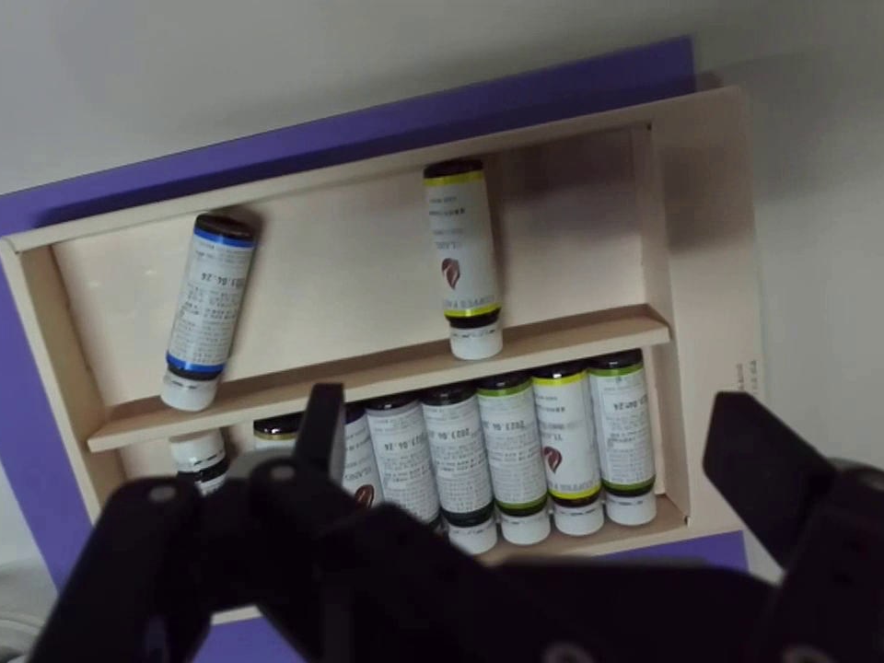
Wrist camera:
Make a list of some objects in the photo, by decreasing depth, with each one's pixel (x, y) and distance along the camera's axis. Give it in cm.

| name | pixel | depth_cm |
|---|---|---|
| small labeled bottle | [398, 434] | 28.4 |
| small labeled bottle | [506, 401] | 28.4 |
| small labeled bottle | [564, 407] | 28.4 |
| small labeled bottle | [451, 412] | 28.4 |
| small labeled bottle | [201, 459] | 28.3 |
| small labeled bottle | [619, 389] | 28.3 |
| small labeled bottle | [214, 282] | 26.1 |
| small labeled bottle | [457, 201] | 25.8 |

